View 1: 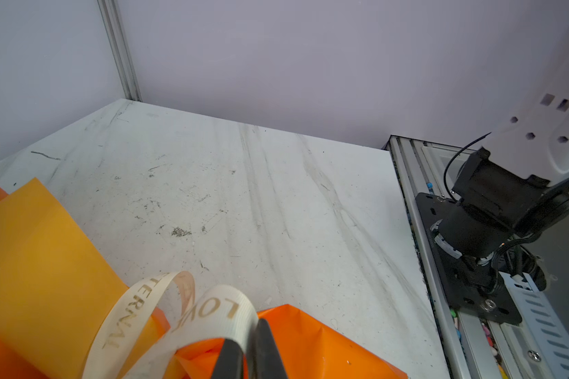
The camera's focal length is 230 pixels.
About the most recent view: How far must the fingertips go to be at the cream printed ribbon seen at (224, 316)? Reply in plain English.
I estimate 0.5 in.
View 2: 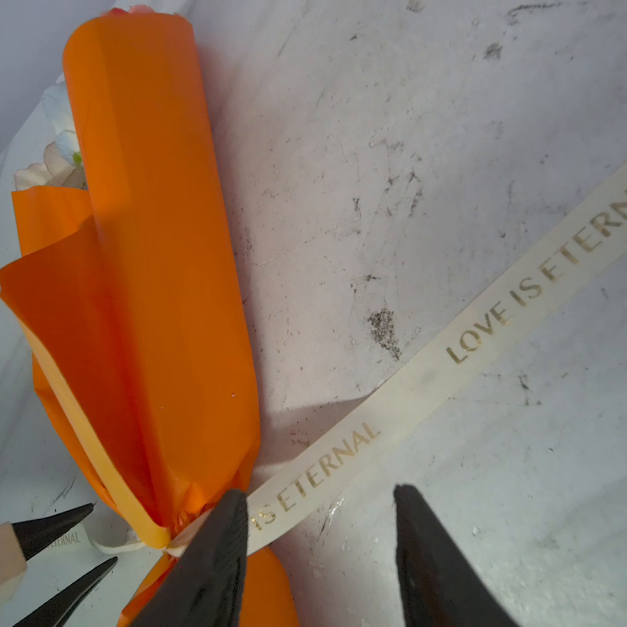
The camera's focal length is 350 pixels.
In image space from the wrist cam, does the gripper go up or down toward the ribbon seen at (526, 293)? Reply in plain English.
Go up to aim at the ribbon seen at (526, 293).
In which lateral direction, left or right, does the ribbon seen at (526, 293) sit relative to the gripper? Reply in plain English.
Confirmed: right.
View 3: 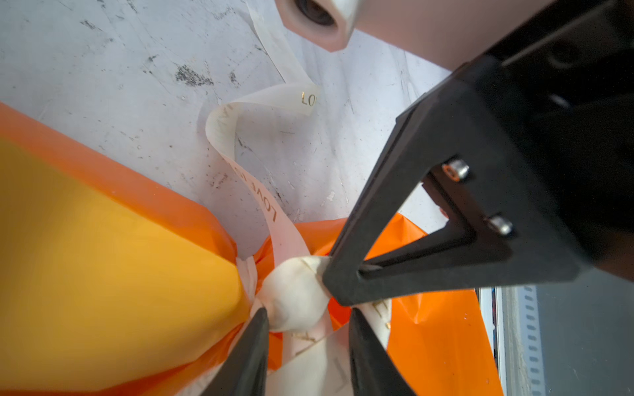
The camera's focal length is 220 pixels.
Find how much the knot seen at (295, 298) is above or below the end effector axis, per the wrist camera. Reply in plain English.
Approximately 0.4 in up.
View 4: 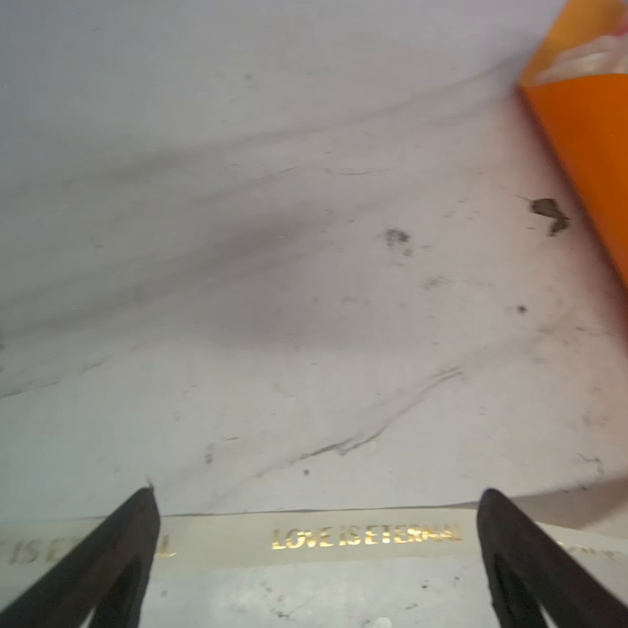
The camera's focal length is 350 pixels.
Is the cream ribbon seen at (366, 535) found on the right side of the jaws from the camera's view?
yes
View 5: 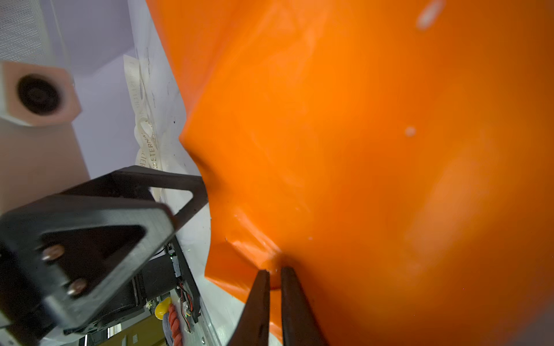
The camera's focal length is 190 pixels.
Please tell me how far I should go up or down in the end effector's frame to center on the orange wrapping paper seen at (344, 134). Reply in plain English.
Roughly 2.8 in up.
